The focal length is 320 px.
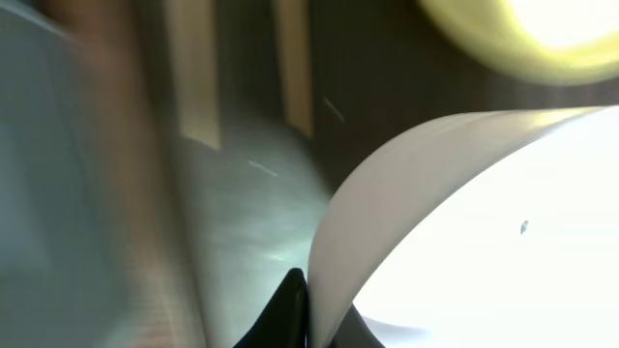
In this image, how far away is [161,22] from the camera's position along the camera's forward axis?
0.143 m

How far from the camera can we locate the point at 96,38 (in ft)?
0.466

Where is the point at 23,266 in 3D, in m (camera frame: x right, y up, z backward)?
(-0.148, -0.047, -0.160)

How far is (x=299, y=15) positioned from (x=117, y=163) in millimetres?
114

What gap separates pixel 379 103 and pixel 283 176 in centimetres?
6.1

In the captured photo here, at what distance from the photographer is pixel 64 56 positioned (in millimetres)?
142

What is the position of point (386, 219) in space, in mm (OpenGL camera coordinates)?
(17, -11, -73)

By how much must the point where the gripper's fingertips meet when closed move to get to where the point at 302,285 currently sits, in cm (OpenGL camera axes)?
(-0.2, 0.4, 1.2)

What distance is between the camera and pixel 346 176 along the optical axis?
0.545ft

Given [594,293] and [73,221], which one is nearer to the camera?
[594,293]

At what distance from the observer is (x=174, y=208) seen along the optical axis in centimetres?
16.2

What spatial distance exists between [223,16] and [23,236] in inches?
5.82

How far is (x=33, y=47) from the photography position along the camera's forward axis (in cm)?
14.0

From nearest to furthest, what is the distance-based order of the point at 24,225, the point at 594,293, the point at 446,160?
the point at 446,160 < the point at 594,293 < the point at 24,225

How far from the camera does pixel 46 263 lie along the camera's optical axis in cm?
16.1

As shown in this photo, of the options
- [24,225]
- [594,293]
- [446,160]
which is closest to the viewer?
[446,160]

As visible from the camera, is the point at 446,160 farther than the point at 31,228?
No

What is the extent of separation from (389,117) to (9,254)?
0.206 meters

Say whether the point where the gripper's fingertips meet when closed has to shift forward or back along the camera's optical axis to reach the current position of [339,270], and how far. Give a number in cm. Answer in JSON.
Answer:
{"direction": "back", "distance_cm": 2.0}

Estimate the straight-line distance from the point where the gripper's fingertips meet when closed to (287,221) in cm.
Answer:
7.5

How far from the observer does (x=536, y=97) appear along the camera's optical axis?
0.544 feet

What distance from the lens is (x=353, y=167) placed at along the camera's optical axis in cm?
16.5

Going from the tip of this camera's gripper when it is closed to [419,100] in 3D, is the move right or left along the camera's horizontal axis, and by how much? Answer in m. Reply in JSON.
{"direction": "right", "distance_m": 0.056}

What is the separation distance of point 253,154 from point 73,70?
0.091m

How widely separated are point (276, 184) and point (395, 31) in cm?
9.6

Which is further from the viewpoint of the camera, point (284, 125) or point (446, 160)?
point (284, 125)

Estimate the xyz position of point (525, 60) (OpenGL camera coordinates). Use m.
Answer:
(0.110, 0.059, -0.160)
